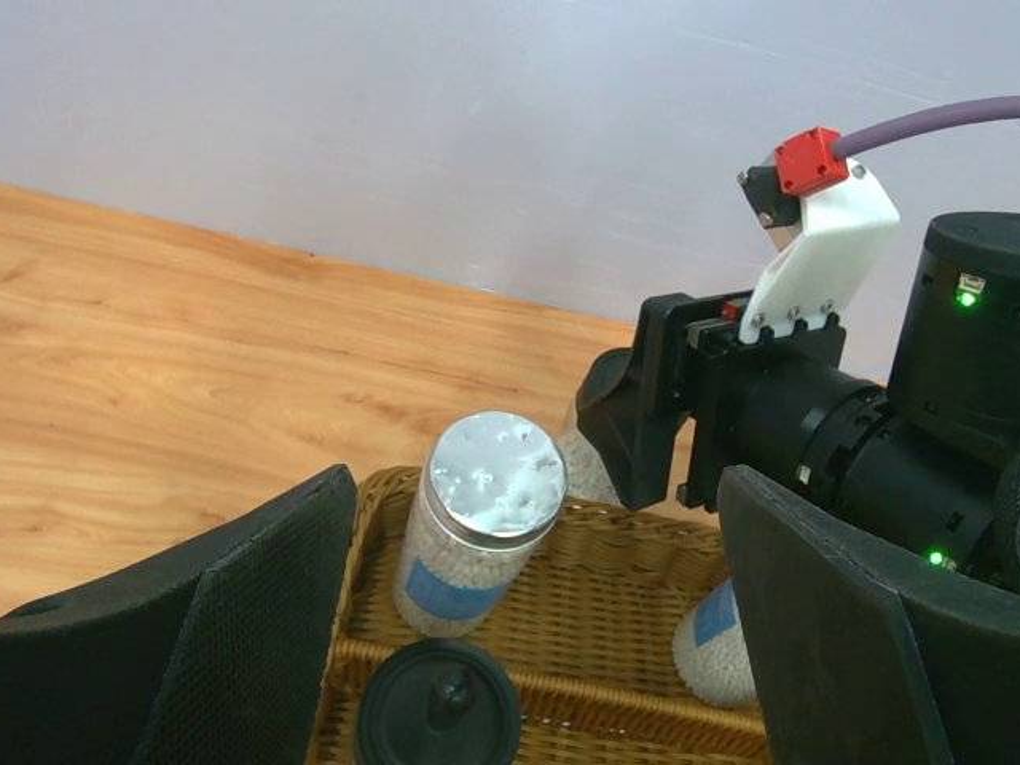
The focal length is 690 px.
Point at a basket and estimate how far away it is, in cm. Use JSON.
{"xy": [623, 569], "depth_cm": 42.0}
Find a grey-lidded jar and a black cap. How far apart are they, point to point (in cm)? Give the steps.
Grey-lidded jar: at (491, 477), depth ≈ 27.3 cm
Black cap: at (440, 716), depth ≈ 24.1 cm
Gap in the image plane ≈ 8.2 cm
Depth gap = 27.3 − 24.1 = 3.2 cm
Total distance = √(gap in the image plane² + depth gap²) = √(8.2² + 3.2²) = 8.8 cm
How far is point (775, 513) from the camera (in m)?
0.116
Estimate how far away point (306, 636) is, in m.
0.113
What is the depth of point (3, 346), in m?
0.435
